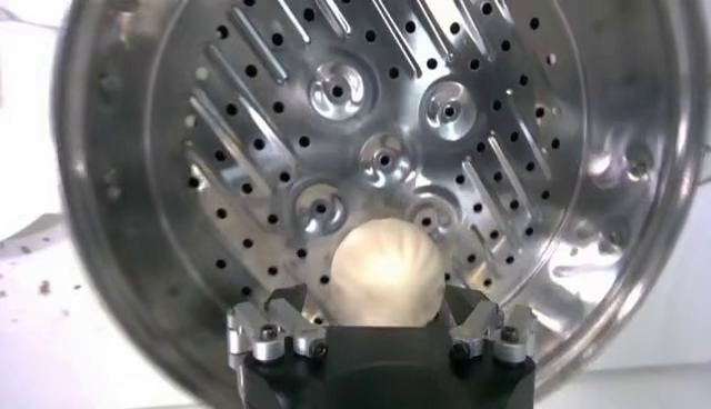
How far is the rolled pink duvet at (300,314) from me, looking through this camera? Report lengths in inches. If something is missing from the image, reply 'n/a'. n/a
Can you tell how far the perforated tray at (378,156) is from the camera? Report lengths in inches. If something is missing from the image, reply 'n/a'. Approximately 9 inches
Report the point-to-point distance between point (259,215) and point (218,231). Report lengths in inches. Approximately 1 inch
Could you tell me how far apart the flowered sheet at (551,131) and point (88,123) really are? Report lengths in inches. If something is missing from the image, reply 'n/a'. n/a
